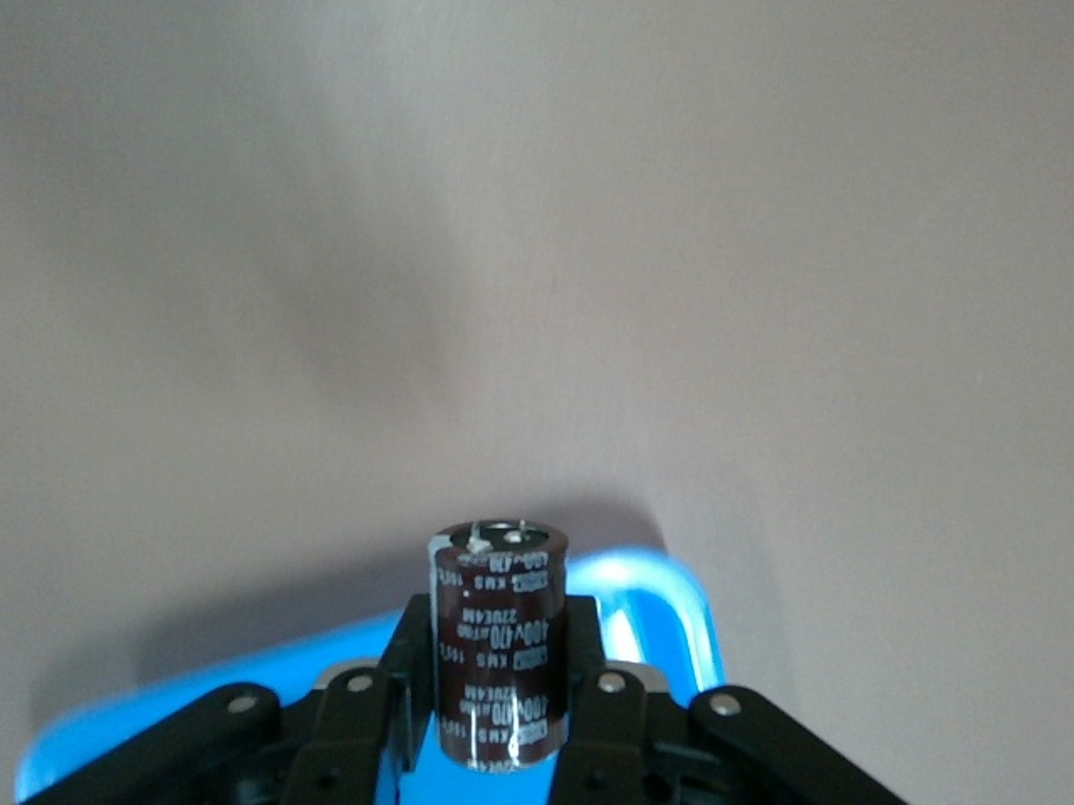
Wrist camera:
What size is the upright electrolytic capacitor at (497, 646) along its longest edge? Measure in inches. About 2.0 in
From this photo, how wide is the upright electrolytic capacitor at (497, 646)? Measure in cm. About 2.7 cm
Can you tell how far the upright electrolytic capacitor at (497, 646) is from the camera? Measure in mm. About 125 mm
